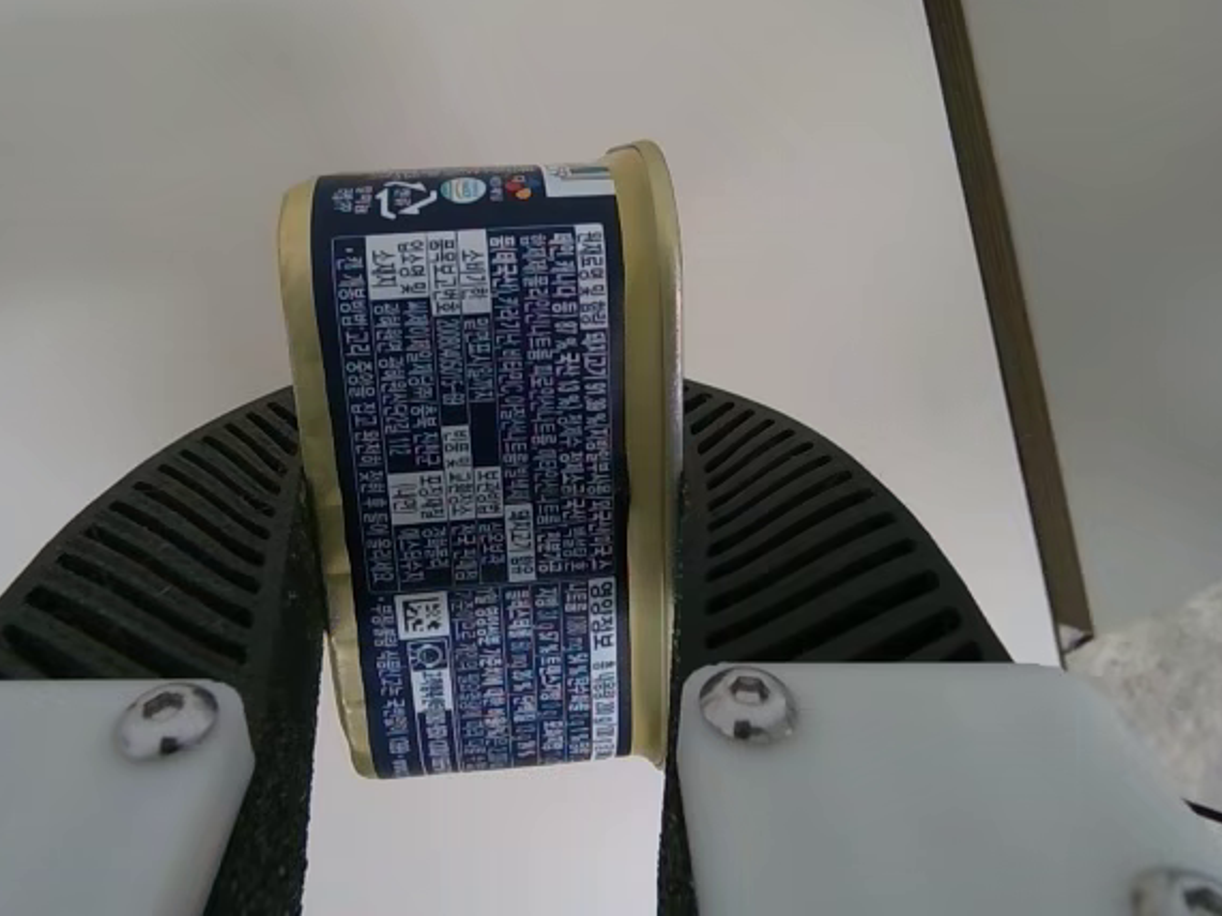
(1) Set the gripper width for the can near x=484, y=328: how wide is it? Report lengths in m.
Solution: About 0.044 meters
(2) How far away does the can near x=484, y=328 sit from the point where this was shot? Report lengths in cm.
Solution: About 9.6 centimeters
